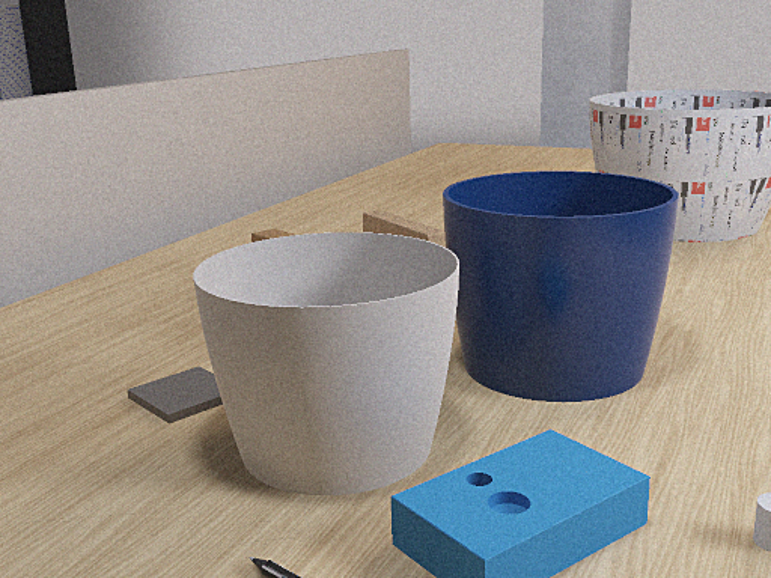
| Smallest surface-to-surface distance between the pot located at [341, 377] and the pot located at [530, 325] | 0.04 m |
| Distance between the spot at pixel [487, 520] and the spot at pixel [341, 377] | 0.11 m |
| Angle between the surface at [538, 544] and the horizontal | 89° |
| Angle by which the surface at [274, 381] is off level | 82° |
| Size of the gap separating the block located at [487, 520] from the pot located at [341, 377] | 0.04 m |
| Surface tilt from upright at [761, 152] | 8° |
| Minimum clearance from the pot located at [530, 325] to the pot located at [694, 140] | 0.29 m |
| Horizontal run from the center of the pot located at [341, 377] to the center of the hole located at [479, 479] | 0.13 m |
